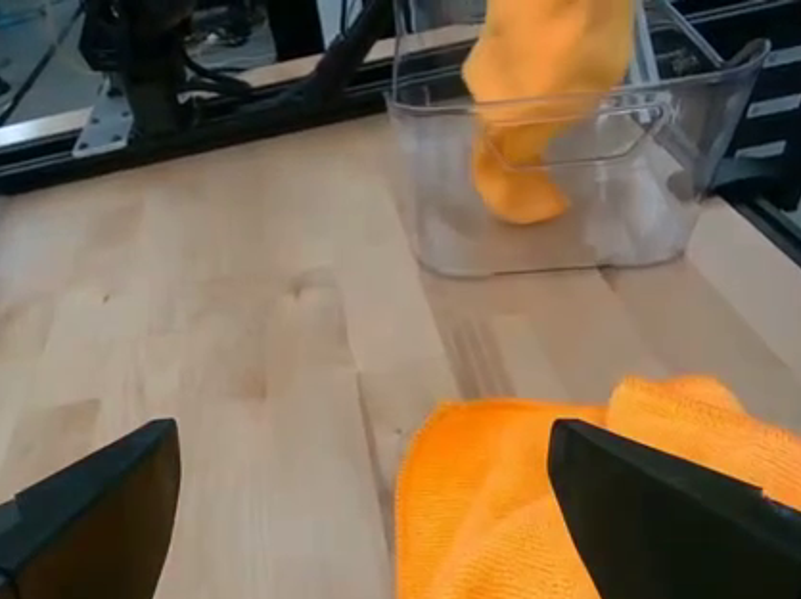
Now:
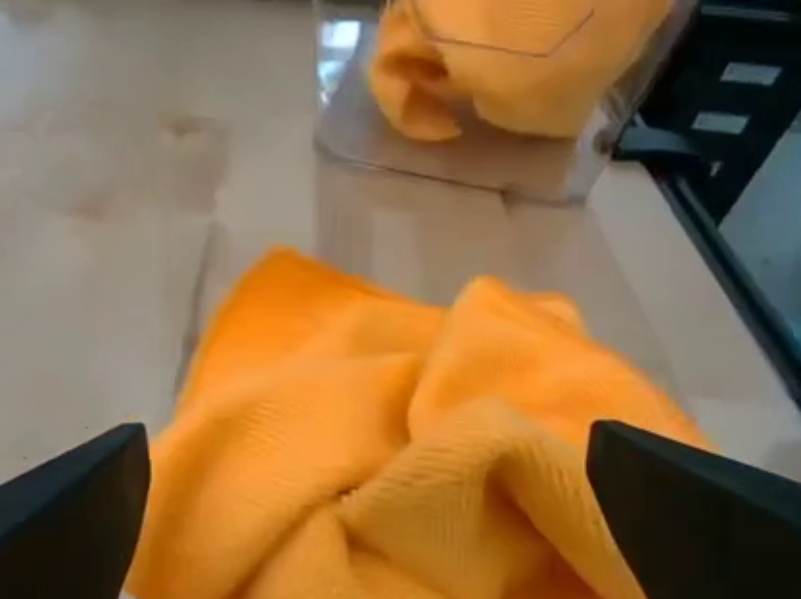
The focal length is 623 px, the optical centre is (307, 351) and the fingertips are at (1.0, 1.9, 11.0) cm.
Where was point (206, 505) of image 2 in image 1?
out of view
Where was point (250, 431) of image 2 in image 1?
[495, 594]
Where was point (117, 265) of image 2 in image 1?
[294, 437]
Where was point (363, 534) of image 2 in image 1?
out of view
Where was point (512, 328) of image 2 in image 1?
[673, 426]
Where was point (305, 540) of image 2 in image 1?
out of view
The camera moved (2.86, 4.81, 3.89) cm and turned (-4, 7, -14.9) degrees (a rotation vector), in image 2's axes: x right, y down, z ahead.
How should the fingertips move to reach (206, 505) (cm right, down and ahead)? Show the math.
In image 1: out of view, so can't triangulate
Estimated depth ≈ 14.6 cm
Right of the camera = (x − centre x) × depth / focal length = (206 − 307) × 14.6 / 623 = -2.4 cm
Down from the camera = (y − centre y) × depth / focal length = (505 − 351) × 14.6 / 623 = 3.6 cm
Offset = (right, down, depth) − fingertips = (-2.4, 3.6, 14.6) − (1.0, 1.9, 11.0) = (-3.4, 1.7, 3.6) cm
Between the fingers? no
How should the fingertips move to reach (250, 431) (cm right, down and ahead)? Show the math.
In image 1: (495, 594)
Lens distortion: small
With the camera's turn undone = (495, 594) rotated by (4, -7, 14.9) degrees = (352, 569)
Parallax in y = 569 − 431 = 138 px
Pixels from centre = 569 − 351 = 218 px
Depth = (focal length × move down − pixels from centre × move ahead) / parallax = (623 × 4.81 − 218 × 3.89) / 138 = (2996.63 − 848.02) / 138 = 2148.61 / 138 = 15.6 cm
Right of the camera = (x − centre x) × depth / focal length = (250 − 307) × 15.6 / 623 = -1.4 cm
Down from the camera = (y − centre y) × depth / focal length = (431 − 351) × 15.6 / 623 = 2.0 cm
Offset = (right, down, depth) − fingertips = (-1.4, 2.0, 15.6) − (1.0, 1.9, 11.0) = (-2.4, 0.1, 4.6) cm
Between the fingers? no
